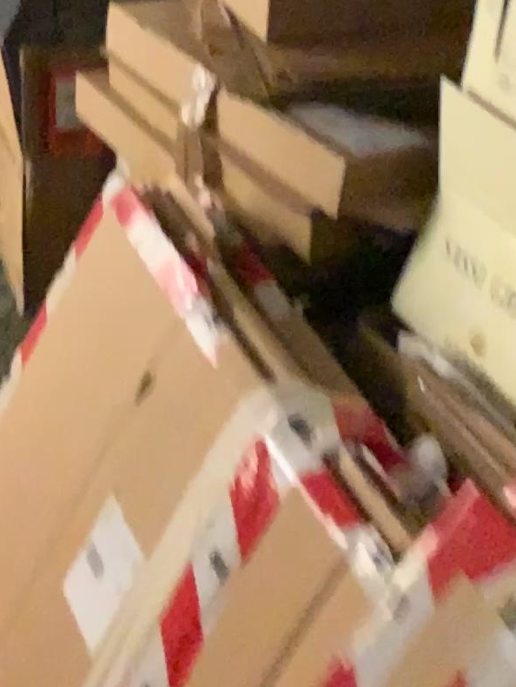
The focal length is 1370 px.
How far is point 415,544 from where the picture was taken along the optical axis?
914 mm

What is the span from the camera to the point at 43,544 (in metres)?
1.57

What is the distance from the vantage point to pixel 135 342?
5.00ft

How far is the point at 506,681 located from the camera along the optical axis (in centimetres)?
77

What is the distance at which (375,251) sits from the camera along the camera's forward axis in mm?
1593

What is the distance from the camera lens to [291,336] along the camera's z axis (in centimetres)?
157

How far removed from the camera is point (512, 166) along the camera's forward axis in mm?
1368

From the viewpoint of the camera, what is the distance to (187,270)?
1.54 m

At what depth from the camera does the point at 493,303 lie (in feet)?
4.67
